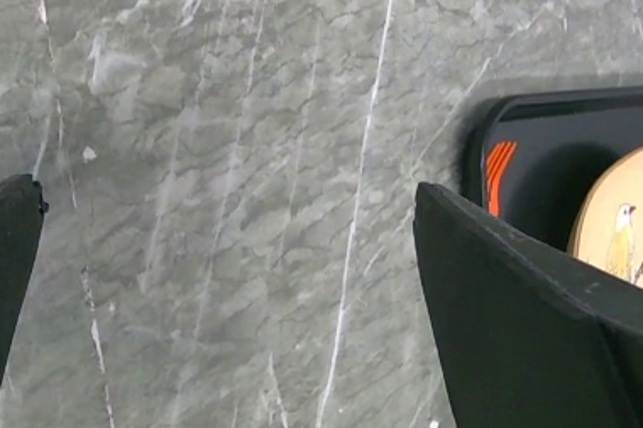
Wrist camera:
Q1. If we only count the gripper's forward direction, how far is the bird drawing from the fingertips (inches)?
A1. To be level with the bird drawing, the gripper must still advance 5.1 inches.

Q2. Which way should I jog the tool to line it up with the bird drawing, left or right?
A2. Measured against the claw, the bird drawing lies right.

